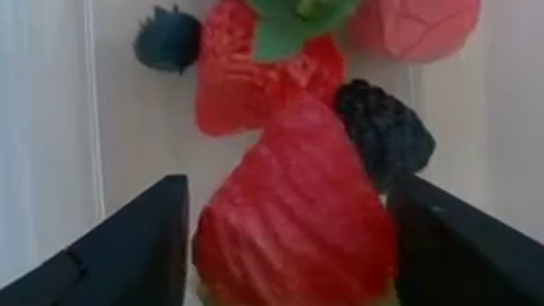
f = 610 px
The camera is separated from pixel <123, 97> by 14 centimeters.
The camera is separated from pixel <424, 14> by 14 centimeters.
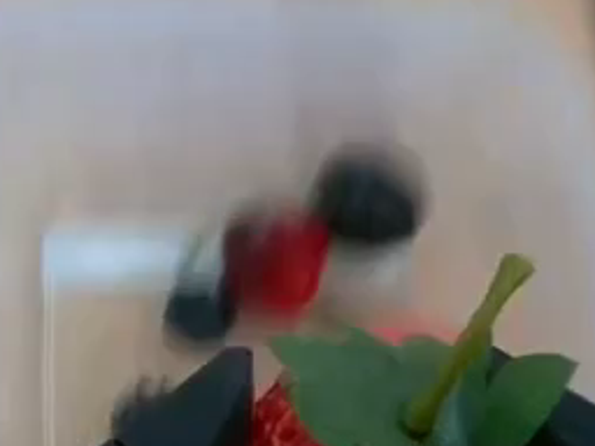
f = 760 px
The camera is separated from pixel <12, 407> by 15 centimeters.
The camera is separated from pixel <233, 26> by 19 centimeters.
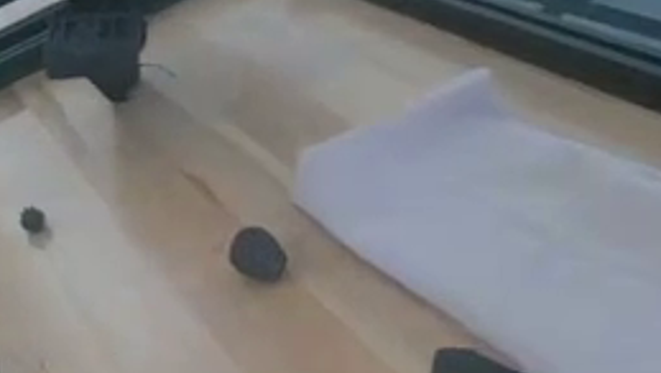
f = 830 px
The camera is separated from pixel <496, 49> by 54 centimeters.
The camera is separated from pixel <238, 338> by 37 centimeters.
